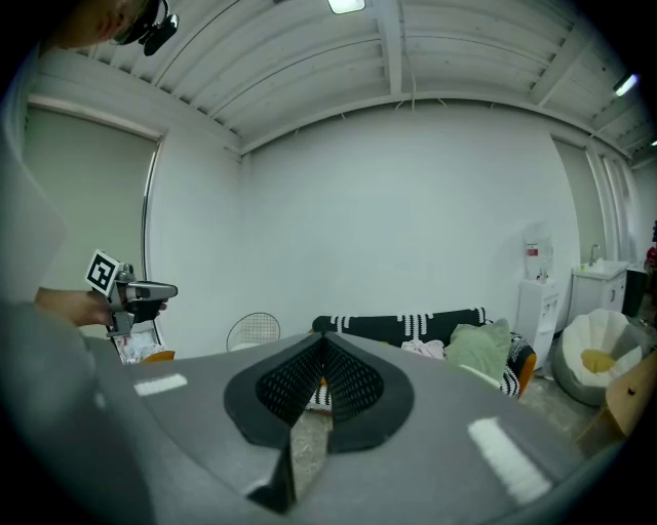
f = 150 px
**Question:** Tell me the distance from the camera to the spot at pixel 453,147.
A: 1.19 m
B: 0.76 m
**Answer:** A

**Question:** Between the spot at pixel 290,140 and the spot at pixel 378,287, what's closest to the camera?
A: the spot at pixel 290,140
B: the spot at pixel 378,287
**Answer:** B

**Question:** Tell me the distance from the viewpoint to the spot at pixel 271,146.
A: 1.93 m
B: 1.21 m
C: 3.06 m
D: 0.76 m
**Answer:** A

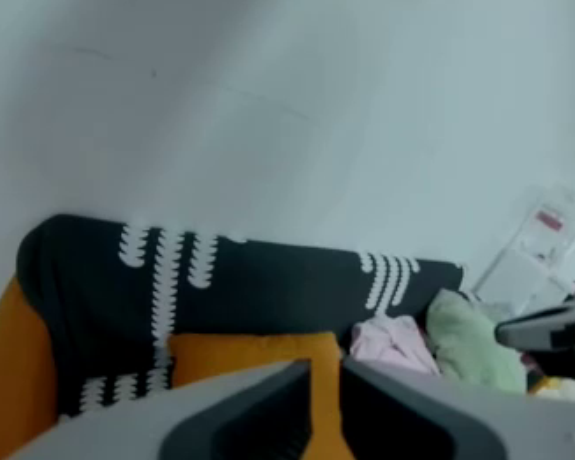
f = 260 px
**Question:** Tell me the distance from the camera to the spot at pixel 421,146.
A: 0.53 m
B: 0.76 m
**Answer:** B

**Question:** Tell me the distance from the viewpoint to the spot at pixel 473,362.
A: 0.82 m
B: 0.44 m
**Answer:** A

